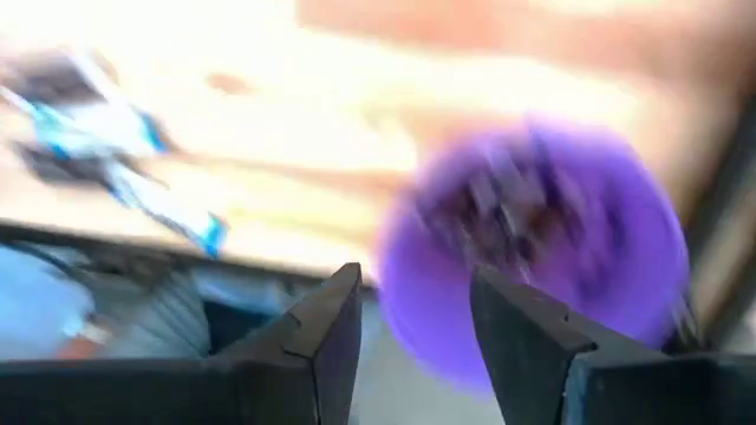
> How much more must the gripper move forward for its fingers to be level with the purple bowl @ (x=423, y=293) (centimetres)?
12.3 cm
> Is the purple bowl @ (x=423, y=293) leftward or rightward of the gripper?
Right
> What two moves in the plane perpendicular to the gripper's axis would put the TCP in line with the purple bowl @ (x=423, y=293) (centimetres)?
Right by 1.5 cm / down by 8.3 cm
